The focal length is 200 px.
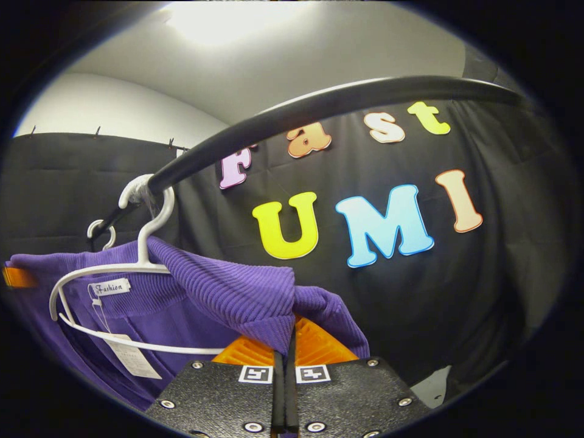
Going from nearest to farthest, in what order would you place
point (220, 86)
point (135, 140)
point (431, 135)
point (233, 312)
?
point (233, 312) < point (431, 135) < point (135, 140) < point (220, 86)

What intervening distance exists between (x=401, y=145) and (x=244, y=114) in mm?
3069

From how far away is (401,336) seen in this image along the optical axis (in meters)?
0.642

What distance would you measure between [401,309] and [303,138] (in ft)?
3.649

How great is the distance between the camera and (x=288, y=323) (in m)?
0.104

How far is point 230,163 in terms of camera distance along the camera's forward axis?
115.5cm

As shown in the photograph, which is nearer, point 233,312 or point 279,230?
point 233,312

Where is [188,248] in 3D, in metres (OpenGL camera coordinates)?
(-0.634, -0.203, -1.064)

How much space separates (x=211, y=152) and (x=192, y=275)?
0.094 meters

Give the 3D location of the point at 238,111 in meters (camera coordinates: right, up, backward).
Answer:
(-0.892, 2.124, -2.812)

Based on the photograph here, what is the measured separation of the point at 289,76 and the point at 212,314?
3210 mm

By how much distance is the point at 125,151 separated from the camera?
892mm

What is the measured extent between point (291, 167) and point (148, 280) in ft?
3.252

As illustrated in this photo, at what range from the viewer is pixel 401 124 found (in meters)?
0.843

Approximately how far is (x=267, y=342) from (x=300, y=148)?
1.090m

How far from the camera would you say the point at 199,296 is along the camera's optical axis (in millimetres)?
106

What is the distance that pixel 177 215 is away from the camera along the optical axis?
1.134 metres

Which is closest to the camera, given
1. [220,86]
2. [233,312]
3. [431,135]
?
[233,312]

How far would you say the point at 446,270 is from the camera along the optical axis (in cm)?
63.0

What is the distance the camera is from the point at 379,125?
2.921 ft

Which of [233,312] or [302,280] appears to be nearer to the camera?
[233,312]

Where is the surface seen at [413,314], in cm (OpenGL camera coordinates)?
(54.5, -47.3, -64.7)

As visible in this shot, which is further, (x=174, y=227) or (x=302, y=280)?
(x=174, y=227)
